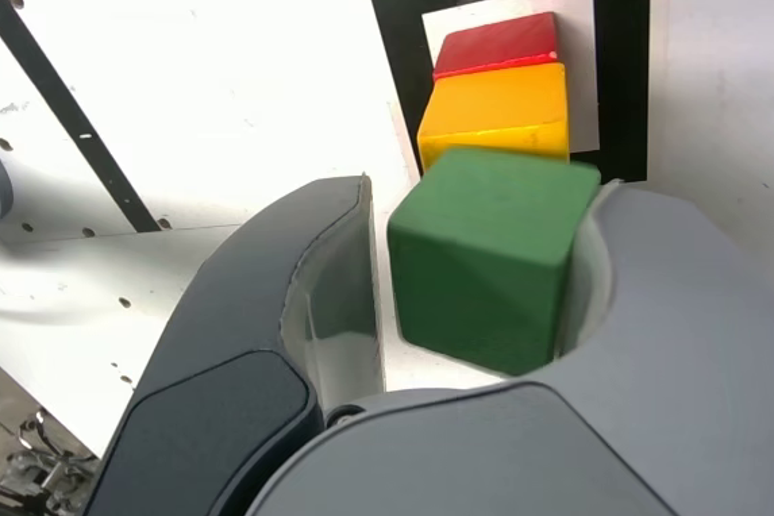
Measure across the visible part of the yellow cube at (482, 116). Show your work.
Real span ≈ 4.1 cm
Edge pixels: (421, 121), (566, 110)
Apparent span = √((566 − 421)² + (121 − 110)²) = 145 px
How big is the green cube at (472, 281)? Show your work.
Real span ≈ 5.3 cm
Edge pixels: (452, 356), (507, 152)
Apparent span = √((507 − 452)² + (356 − 152)²) = 211 px
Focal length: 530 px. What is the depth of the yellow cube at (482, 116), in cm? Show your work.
Depth = focal length × real span ÷ apparent span = 530 × 4.1 ÷ 145 = 15.0 cm
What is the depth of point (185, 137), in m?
0.271
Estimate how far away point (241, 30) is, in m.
0.226
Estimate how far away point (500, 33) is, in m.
0.189
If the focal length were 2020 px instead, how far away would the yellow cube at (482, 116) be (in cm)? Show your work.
Depth = focal length × real span ÷ apparent span = 2020 × 4.1 ÷ 145 = 57.1 cm
